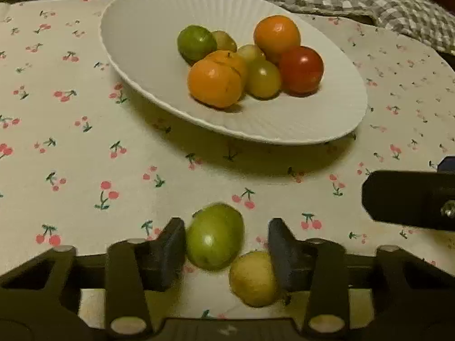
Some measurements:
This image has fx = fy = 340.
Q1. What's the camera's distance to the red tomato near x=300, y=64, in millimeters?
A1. About 243 mm

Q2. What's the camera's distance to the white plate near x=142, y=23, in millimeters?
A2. About 247 mm

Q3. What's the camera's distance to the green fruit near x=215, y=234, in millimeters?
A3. About 155 mm

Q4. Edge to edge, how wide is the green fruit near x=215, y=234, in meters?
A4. About 0.027 m

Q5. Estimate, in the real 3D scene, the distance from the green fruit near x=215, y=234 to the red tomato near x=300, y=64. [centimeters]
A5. About 14.9 cm

